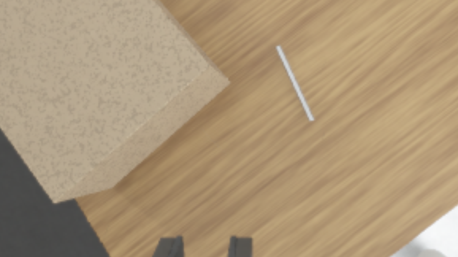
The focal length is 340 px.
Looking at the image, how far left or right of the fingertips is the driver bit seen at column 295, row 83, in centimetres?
5 cm right

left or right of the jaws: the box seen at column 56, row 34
Left

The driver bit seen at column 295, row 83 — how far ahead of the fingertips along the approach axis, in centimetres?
Around 22 cm

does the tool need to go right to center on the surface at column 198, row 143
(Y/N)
N

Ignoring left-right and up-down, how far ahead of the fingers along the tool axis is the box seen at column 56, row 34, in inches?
Around 7 in

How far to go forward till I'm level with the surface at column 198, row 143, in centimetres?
Around 21 cm

